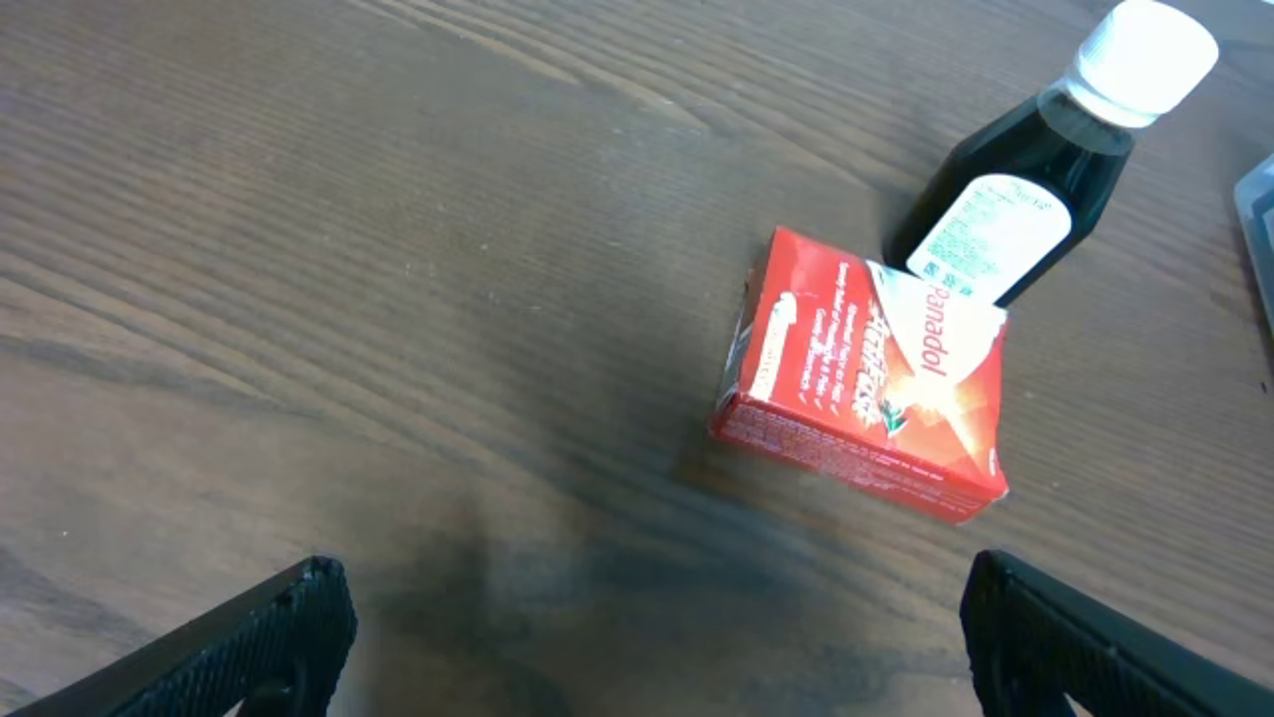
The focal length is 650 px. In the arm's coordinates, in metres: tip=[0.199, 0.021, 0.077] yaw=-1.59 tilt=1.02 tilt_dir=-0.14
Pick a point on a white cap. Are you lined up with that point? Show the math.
White cap: at (1147, 52)
Where the gripper would land, going straight down: (570, 662)
Error right in the image ≈ 0.135 m
Error up in the image ≈ 0.143 m
Image right, in the arm's axes = (cos(yaw), sin(yaw)) = (cos(-1.59), sin(-1.59)) = (-0.019, -1.000)
Image up, in the arm's axes = (-sin(yaw), cos(yaw)) = (1.000, -0.019)
Move = error right * image right + error up * image up = 0.135 * (-0.019, -1.000) + 0.143 * (1.000, -0.019) = (0.140, -0.138) m
New position = tip + move = (0.199, 0.021) + (0.140, -0.138) = (0.339, -0.117) m
Distance to move = sqrt(0.140^2 + (-0.138)^2) = 0.197 m
Lined up (within 0.02 m)? 0.197 >= 0.02, so no
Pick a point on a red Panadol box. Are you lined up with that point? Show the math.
Red Panadol box: at (860, 391)
Where the gripper would land, going straight down: (570, 662)
Error right in the image ≈ 0.079 m
Error up in the image ≈ 0.074 m
Image right, in the arm's axes = (cos(yaw), sin(yaw)) = (cos(-1.59), sin(-1.59)) = (-0.019, -1.000)
Image up, in the arm's axes = (-sin(yaw), cos(yaw)) = (1.000, -0.019)
Move = error right * image right + error up * image up = 0.079 * (-0.019, -1.000) + 0.074 * (1.000, -0.019) = (0.072, -0.080) m
New position = tip + move = (0.199, 0.021) + (0.072, -0.080) = (0.271, -0.059) m
Distance to move = sqrt(0.072^2 + (-0.080)^2) = 0.108 m
Lined up (within 0.02 m)? 0.108 >= 0.02, so no
